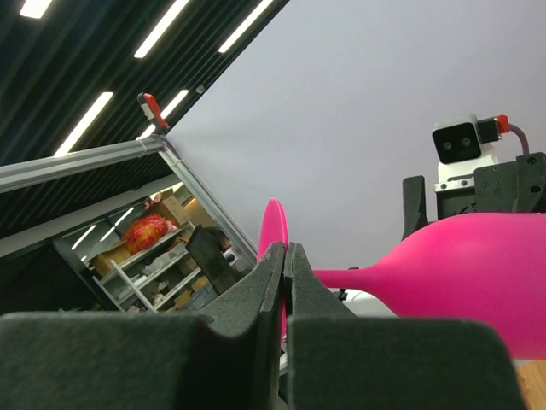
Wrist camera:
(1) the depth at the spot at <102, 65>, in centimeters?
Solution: Approximately 262.5 centimeters.
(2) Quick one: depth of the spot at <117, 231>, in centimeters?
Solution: That's 473.2 centimeters.
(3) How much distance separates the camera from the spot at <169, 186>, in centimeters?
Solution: It's 530.6 centimeters away.
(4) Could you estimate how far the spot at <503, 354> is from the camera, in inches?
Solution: I'd say 1.2 inches.
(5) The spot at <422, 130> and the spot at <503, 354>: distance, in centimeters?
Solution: approx 78.8 centimeters
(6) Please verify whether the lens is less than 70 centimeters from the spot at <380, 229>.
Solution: no
